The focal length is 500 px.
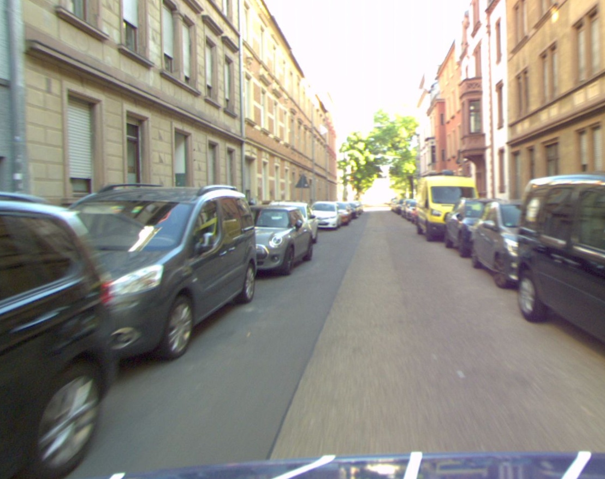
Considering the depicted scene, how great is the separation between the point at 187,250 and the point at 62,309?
2608 millimetres

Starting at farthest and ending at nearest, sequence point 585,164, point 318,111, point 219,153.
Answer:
point 318,111
point 219,153
point 585,164

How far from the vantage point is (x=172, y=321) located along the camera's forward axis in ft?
17.6

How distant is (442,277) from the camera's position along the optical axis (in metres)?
9.99

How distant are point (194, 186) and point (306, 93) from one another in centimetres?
2698

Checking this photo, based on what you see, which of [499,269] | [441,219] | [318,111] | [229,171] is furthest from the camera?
[318,111]

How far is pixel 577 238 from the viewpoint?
429cm

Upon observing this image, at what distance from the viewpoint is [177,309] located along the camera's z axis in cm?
572

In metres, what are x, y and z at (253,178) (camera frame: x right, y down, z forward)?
(-2.04, -2.86, 24.25)

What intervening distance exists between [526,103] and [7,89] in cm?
1823

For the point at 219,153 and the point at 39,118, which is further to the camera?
the point at 219,153

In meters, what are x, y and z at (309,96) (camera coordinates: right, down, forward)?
(0.90, -12.07, 42.31)

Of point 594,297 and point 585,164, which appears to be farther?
point 585,164

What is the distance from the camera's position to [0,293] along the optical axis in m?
2.97

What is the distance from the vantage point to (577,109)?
1396 cm

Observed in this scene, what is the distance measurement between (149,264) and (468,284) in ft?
18.7

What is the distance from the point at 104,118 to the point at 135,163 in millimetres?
1977

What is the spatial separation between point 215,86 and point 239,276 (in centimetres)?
1259

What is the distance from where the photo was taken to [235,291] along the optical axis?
7.45 m

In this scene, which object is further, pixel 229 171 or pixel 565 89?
pixel 229 171

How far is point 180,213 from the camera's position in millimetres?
6310

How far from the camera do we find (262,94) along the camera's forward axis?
26114mm

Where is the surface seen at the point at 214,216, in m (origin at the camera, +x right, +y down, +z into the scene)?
(-1.04, -0.31, 6.86)
